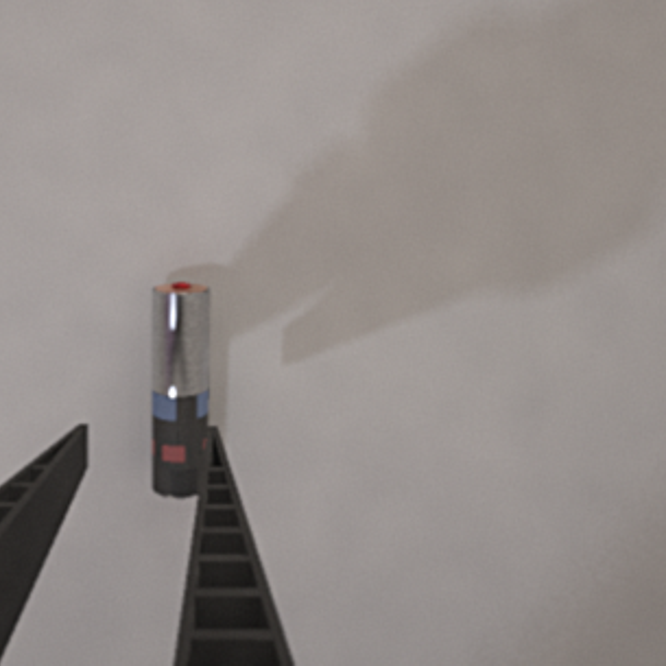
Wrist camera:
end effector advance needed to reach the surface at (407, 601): 5 centimetres.
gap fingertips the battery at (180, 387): 3 centimetres.
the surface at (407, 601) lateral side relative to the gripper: Right.
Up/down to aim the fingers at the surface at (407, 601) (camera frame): Down.
